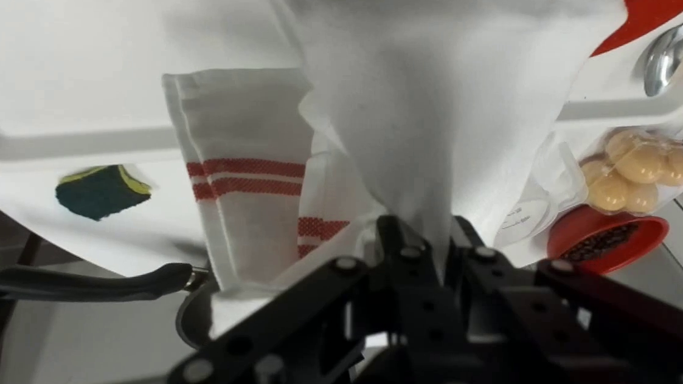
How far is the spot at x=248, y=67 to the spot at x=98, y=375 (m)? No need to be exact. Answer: 1.36 m
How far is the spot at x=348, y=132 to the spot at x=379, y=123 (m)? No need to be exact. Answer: 0.01 m
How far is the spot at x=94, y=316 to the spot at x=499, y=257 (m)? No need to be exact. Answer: 1.61 m
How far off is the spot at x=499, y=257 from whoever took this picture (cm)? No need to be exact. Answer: 13 cm
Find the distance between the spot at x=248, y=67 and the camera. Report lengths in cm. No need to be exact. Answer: 33 cm
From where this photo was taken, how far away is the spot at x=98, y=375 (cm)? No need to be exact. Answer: 134 cm
